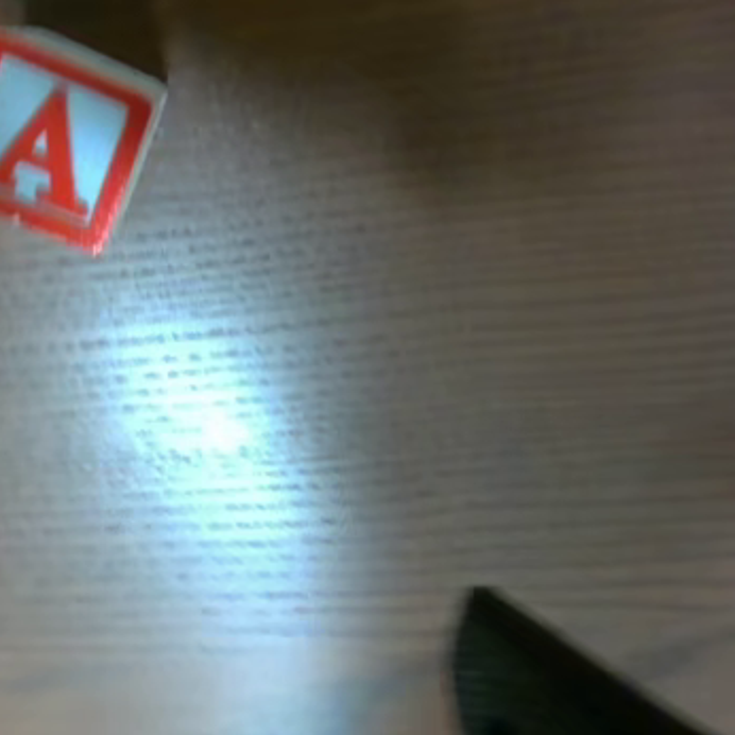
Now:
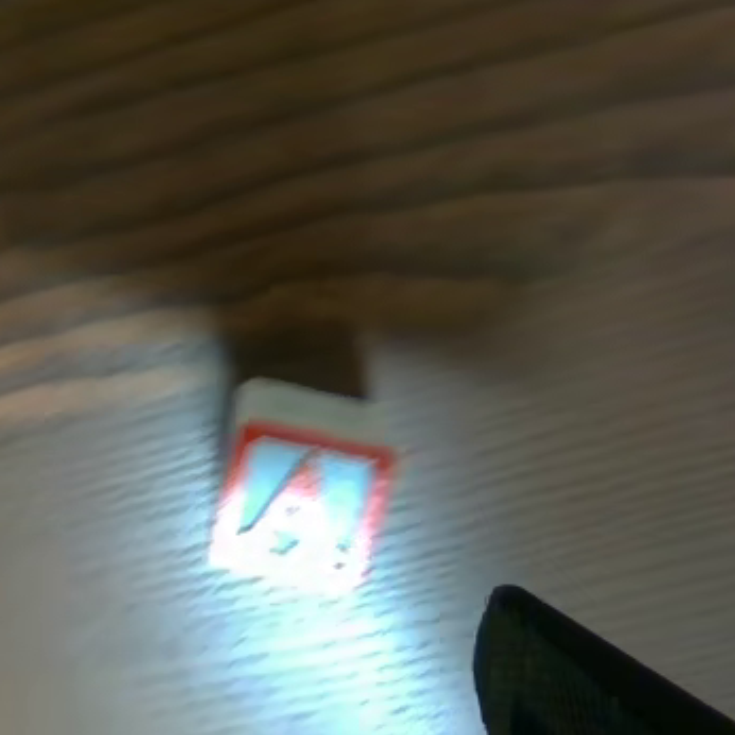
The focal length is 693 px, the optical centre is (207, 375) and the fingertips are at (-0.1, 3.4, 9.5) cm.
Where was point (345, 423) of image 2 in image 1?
[108, 68]
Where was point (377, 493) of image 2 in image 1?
[131, 144]
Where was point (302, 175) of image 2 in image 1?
out of view
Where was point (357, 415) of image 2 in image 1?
[132, 72]
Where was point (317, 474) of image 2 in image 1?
[67, 112]
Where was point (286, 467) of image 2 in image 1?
[34, 97]
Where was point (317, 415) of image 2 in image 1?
[81, 55]
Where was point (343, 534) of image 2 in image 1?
[90, 185]
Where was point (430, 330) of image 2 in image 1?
[236, 10]
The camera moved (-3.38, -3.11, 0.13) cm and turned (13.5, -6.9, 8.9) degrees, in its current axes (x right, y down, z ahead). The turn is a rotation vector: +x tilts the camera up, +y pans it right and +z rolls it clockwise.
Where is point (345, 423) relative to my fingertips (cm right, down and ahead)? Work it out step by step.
Match in image 1: (108, 68)
Lens distortion: small
With the camera's turn undone = (108, 68) rotated by (-13.5, 6.9, -8.9) degrees = (166, 261)
Disparity in x = 166 − 345 = -179 px
Pixels from centre = 166 − 207 = -41 px
Depth = (focal length × move right − pixels from centre × move ahead) / disparity = (693 × (-3.38) − (-41) × 0.13) / (-179) = (-2342.34 − (-5.33)) / (-179) = -2337.01 / (-179) = 13.1 cm
Right of the camera = (x − centre x) × depth / focal length = (345 − 207) × 13.1 / 693 = 2.6 cm
Down from the camera = (y − centre y) × depth / focal length = (423 − 375) × 13.1 / 693 = 0.9 cm
Offset = (right, down, depth) − fingertips = (2.6, 0.9, 13.1) − (-0.1, 3.4, 9.5) = (2.7, -2.5, 3.6) cm
Would the fingertips close on that exact spot? no
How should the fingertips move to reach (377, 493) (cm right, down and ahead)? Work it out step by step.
Match in image 1: (131, 144)
Lens distortion: small
With the camera's turn undone = (131, 144) rotated by (-13.5, 6.9, -8.9) degrees = (196, 323)
Disparity in x = 196 − 377 = -181 px
Pixels from centre = 196 − 207 = -11 px
Depth = (focal length × move right − pixels from centre × move ahead) / disparity = (693 × (-3.38) − (-11) × 0.13) / (-181) = (-2342.34 − (-1.43)) / (-181) = -2340.91 / (-181) = 12.9 cm
Right of the camera = (x − centre x) × depth / focal length = (377 − 207) × 12.9 / 693 = 3.2 cm
Down from the camera = (y − centre y) × depth / focal length = (493 − 375) × 12.9 / 693 = 2.2 cm
Offset = (right, down, depth) − fingertips = (3.2, 2.2, 12.9) − (-0.1, 3.4, 9.5) = (3.3, -1.2, 3.4) cm
Would the fingertips close on that exact spot? no
